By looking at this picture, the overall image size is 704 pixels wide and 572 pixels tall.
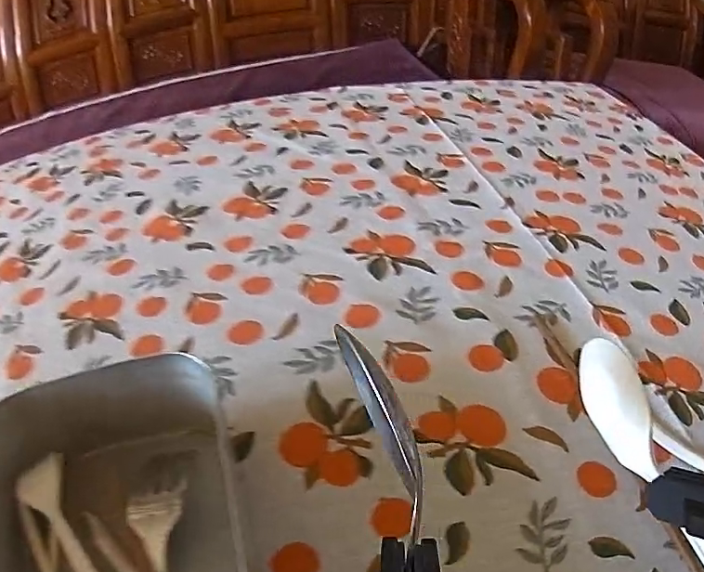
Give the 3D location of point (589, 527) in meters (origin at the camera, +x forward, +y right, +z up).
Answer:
(0.225, 0.108, -0.107)

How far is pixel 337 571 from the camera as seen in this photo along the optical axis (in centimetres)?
21.8

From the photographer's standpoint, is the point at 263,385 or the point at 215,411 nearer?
the point at 215,411

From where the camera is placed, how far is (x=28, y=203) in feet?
1.678

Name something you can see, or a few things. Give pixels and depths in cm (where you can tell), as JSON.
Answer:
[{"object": "white spoon", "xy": [616, 405], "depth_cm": 21.0}, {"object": "metal spoon", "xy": [384, 423]}]

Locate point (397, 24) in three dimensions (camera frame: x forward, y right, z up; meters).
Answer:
(1.242, 0.089, 0.620)

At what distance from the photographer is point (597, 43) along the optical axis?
2.574 feet

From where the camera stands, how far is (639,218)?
440 millimetres

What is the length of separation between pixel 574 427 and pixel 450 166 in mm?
294

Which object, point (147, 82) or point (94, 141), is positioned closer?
point (94, 141)

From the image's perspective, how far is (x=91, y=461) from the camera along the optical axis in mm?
262

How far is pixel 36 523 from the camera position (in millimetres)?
224

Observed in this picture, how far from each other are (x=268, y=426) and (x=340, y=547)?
3.04 inches

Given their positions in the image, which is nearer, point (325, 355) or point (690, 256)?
point (325, 355)

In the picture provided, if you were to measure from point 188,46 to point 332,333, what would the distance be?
108.0cm

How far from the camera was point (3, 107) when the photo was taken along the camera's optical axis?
1.113m

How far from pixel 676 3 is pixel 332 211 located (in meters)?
1.453

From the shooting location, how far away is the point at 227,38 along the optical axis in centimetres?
118.2
